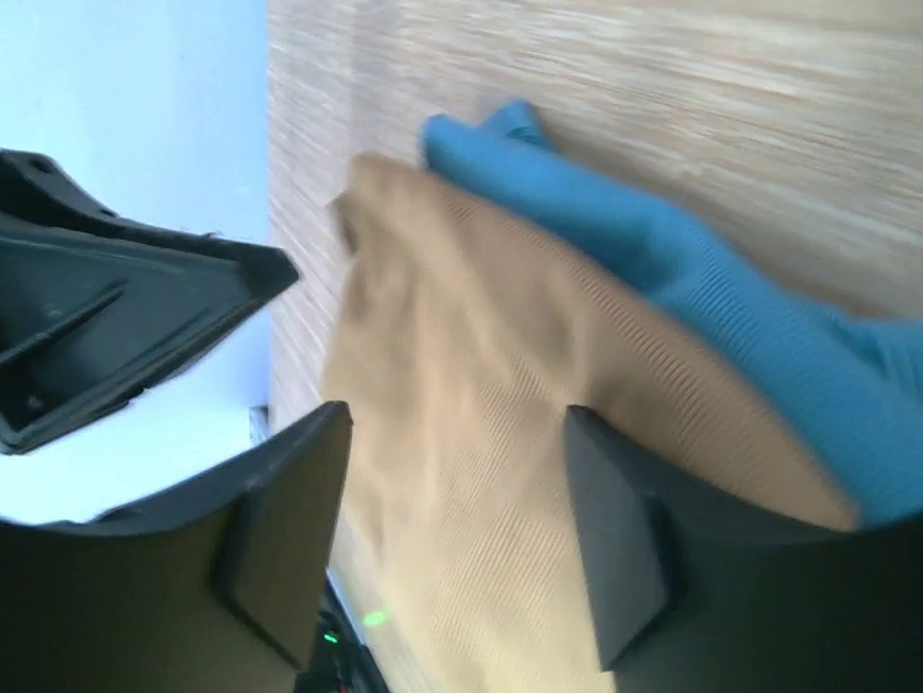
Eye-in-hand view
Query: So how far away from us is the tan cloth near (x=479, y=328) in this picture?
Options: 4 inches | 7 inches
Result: 7 inches
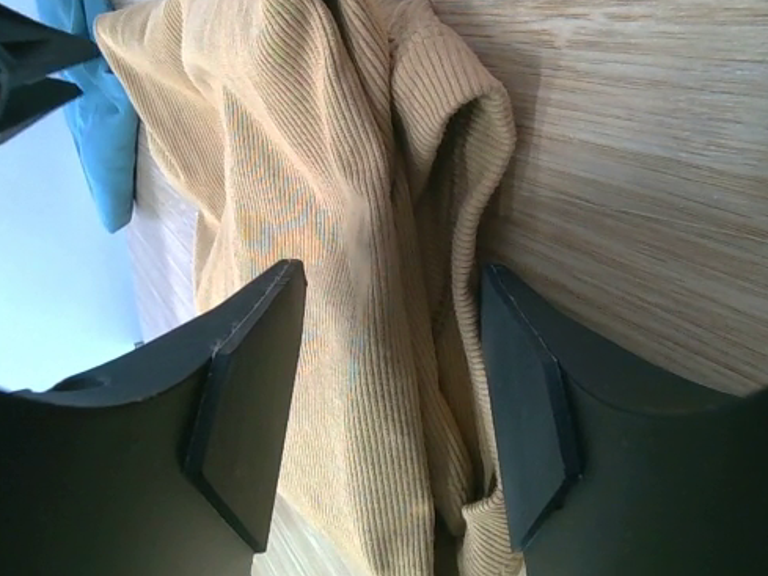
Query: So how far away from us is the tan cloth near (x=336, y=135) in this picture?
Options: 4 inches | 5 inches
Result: 5 inches
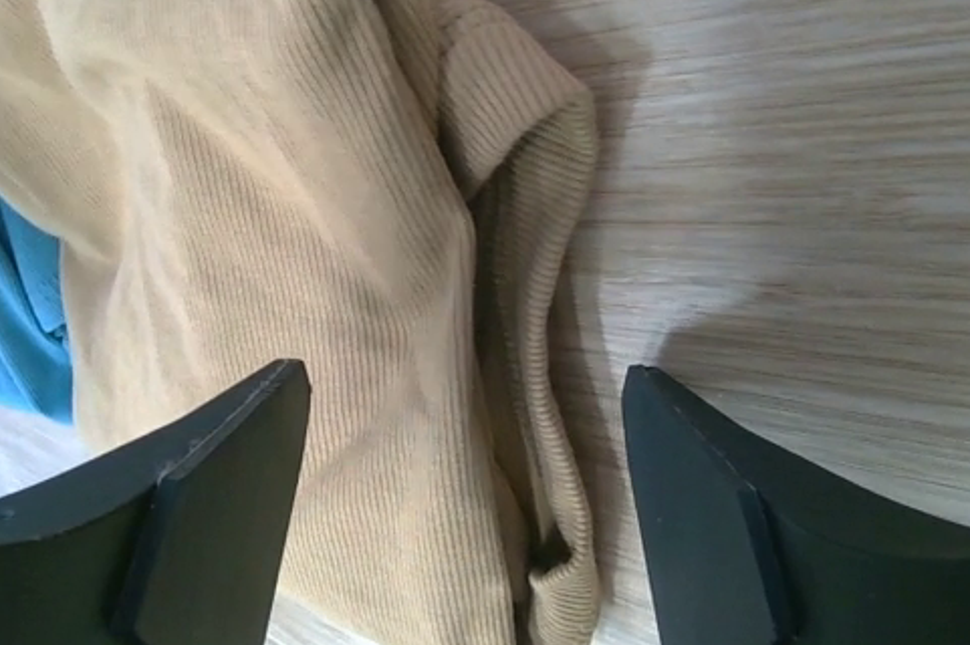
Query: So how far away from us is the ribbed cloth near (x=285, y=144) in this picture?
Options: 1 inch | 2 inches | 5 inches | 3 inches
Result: 5 inches
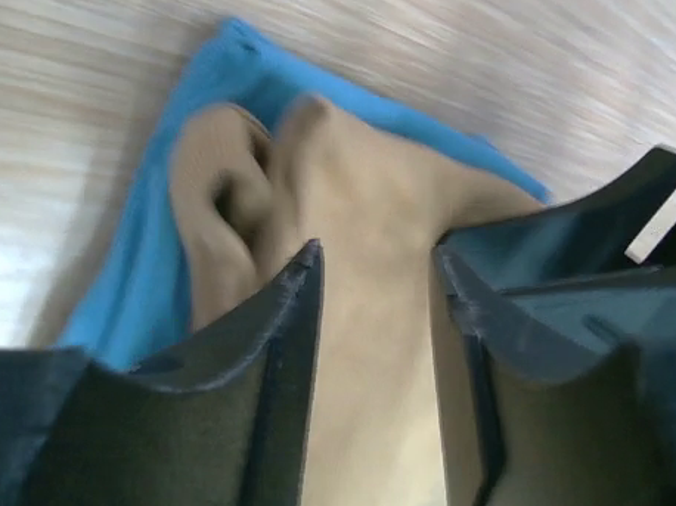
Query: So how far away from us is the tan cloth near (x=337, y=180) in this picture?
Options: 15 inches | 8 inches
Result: 8 inches
